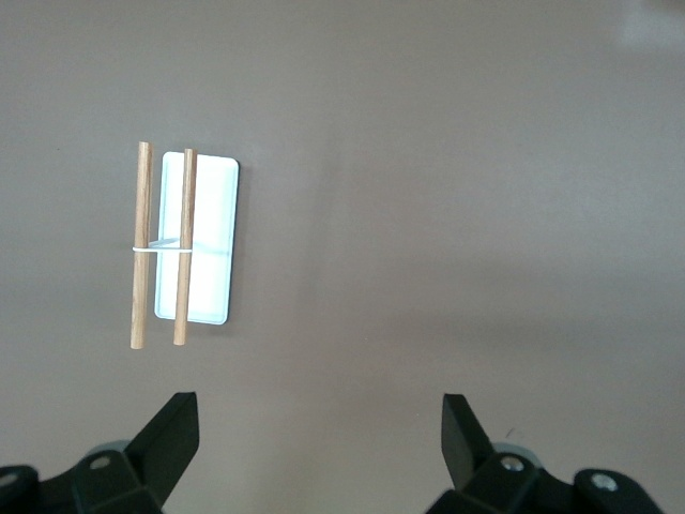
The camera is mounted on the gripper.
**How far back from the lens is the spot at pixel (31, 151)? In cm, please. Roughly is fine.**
about 59 cm

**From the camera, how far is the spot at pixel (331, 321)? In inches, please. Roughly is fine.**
about 24 in

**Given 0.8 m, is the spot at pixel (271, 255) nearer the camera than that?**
yes

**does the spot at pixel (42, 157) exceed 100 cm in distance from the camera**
no

